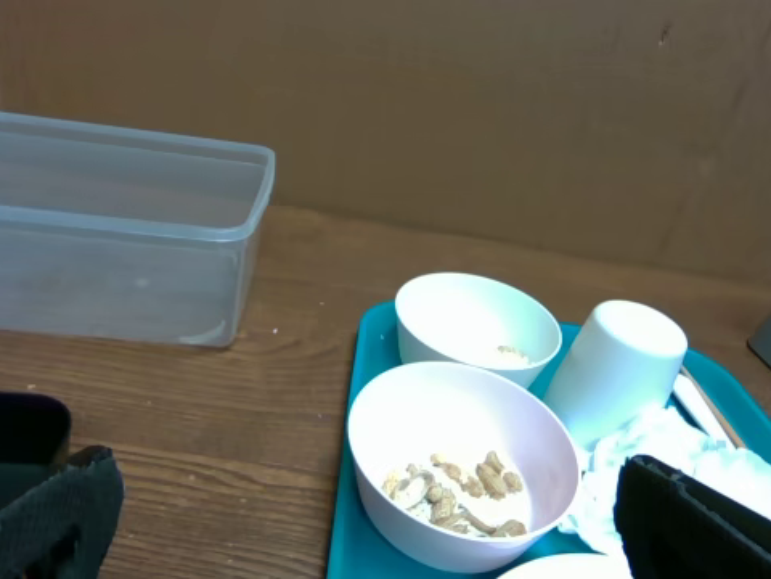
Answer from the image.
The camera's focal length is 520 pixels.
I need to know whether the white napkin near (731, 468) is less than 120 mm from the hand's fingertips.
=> no
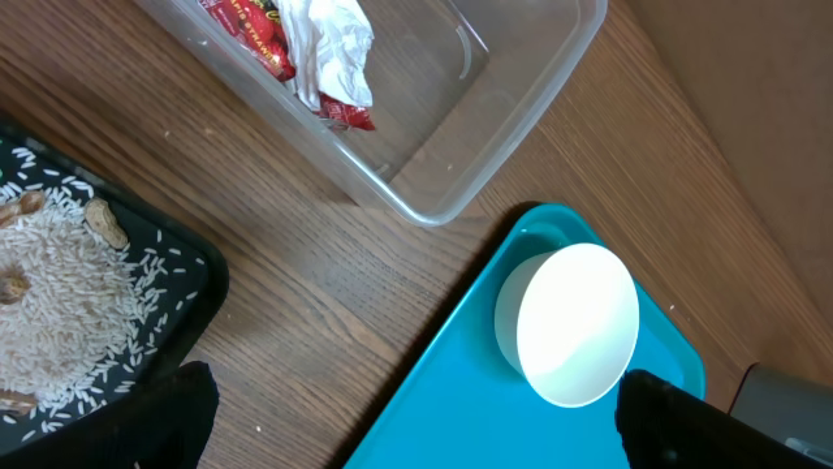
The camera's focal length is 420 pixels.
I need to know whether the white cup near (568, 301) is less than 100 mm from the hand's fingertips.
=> no
